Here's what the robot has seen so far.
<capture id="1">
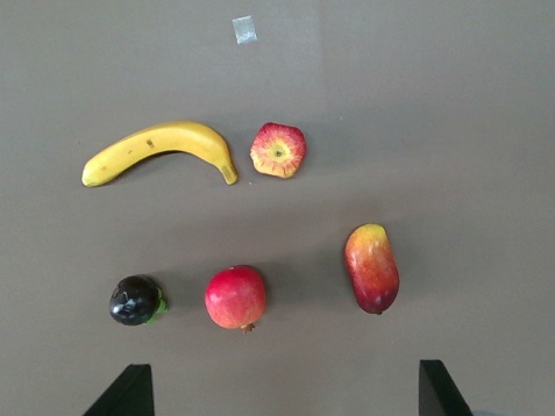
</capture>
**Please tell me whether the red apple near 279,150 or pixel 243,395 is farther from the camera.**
pixel 243,395

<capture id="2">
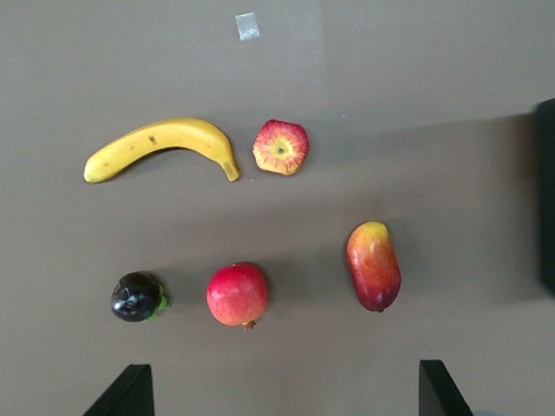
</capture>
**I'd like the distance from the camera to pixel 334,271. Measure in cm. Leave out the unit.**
62.1

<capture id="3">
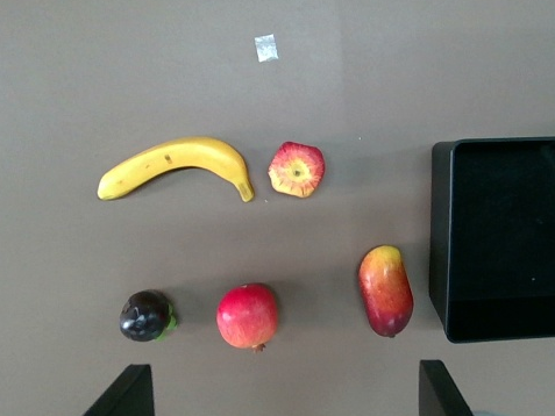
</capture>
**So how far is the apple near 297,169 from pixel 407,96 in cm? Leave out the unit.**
17.4

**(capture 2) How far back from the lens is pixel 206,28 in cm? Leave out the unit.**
55.2

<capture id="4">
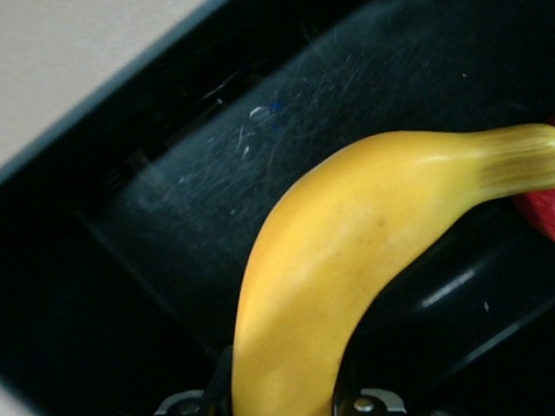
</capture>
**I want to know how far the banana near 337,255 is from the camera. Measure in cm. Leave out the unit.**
11.9

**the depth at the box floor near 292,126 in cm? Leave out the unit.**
23.3

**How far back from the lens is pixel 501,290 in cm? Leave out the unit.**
25.7

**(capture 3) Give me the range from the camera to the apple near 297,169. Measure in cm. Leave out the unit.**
52.1

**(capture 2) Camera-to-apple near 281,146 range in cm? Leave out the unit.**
52.5

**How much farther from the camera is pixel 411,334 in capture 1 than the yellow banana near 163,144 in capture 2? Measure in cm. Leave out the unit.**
8.6

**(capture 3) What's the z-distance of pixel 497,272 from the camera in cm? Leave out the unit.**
60.1

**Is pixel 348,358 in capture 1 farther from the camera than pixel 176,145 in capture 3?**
yes

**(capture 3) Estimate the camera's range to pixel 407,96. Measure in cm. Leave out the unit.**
55.6

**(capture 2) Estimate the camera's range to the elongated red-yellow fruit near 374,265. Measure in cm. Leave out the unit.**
56.6

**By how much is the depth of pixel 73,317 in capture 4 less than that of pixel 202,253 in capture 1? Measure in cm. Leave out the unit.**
41.9

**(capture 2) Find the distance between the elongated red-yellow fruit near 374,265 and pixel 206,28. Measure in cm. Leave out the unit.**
35.9

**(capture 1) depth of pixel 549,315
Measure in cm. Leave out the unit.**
62.7

